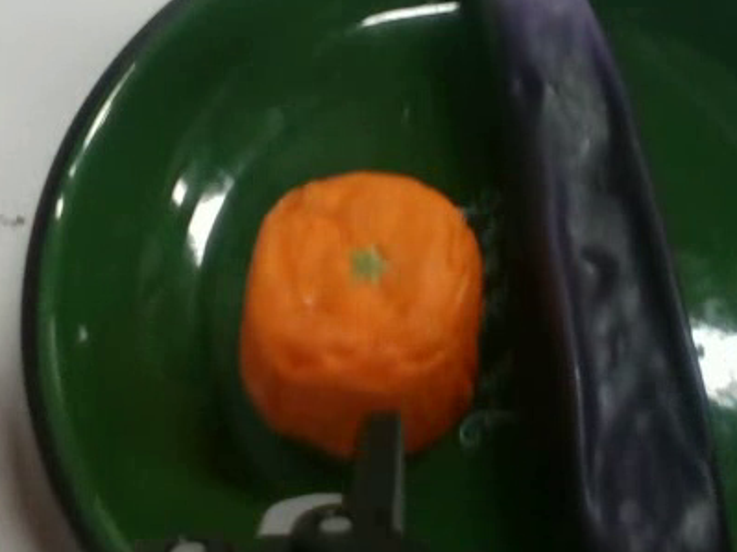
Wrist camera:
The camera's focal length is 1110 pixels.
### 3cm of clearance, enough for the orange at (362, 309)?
no

